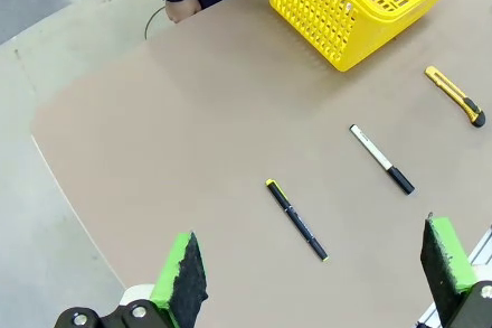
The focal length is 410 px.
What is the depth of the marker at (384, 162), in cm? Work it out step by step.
True size ≈ 13.9 cm
Edge pixels: (351, 125), (412, 193)
Apparent size = √((412 - 351)² + (193 - 125)²) = 91 px
Depth = focal length · true size / apparent size = 410 · 13.9 / 91 = 62.6 cm
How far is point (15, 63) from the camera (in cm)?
153.0
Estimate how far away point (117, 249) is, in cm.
47.1
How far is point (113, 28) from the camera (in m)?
1.706
